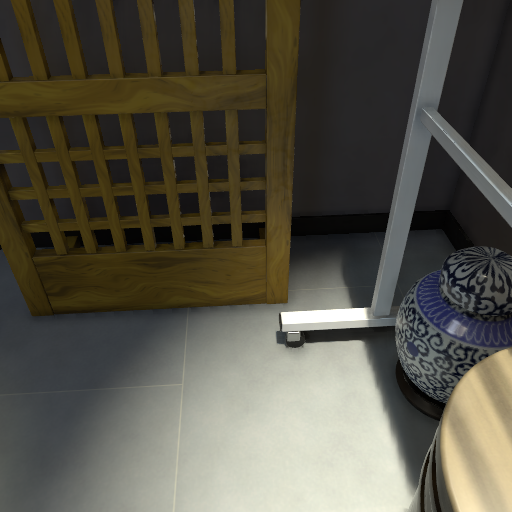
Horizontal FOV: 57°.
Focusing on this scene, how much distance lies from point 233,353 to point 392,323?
395 millimetres

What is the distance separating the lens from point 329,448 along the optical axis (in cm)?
95.9

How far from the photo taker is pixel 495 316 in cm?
85.2

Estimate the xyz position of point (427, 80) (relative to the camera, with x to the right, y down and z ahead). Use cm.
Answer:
(28.5, -29.1, 77.6)

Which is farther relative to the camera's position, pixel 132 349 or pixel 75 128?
pixel 75 128

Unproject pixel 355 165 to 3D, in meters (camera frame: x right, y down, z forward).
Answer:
(0.299, -0.272, 1.404)

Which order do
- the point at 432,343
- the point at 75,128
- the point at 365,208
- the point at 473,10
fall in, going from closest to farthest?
the point at 432,343 → the point at 473,10 → the point at 75,128 → the point at 365,208

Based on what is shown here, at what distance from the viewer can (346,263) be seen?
4.676ft

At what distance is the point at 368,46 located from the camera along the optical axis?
1.194m

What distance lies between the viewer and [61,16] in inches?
32.56

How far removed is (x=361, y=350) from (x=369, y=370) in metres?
0.062

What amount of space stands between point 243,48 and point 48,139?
59.0cm

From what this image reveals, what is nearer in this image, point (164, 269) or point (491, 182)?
point (491, 182)

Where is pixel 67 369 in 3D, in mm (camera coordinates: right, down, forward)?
(-453, 273, 1124)

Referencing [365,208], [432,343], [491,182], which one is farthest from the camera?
[365,208]

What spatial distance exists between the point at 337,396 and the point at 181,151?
644 millimetres

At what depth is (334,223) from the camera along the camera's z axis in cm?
151.7

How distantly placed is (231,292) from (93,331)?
1.224 ft

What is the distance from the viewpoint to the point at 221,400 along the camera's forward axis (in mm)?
1051

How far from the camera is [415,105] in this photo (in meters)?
0.806

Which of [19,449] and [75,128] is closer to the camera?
[19,449]

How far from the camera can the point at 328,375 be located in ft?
3.613

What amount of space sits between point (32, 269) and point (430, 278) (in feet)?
3.080
